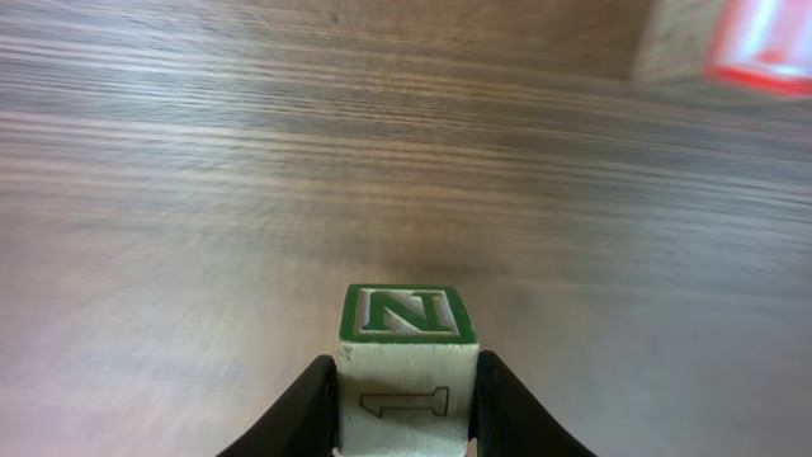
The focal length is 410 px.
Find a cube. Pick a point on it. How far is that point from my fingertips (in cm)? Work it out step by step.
Where the fingertips would meet: at (403, 375), depth ≈ 9.5 cm
Cube: at (407, 338), depth ≈ 9.0 cm
Forward = object depth − fingertip depth = 9.0 − 9.5 = -0.5 cm
Right of the fingertips ≈ 0.1 cm
Down from the fingertips ≈ -1.0 cm
Distance = √(forward² + right² + down²) = √((-0.5)² + 0.1² + (-1.0)²) = 1.1 cm
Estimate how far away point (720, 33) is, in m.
0.12
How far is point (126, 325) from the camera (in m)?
0.14
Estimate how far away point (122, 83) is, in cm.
11.5
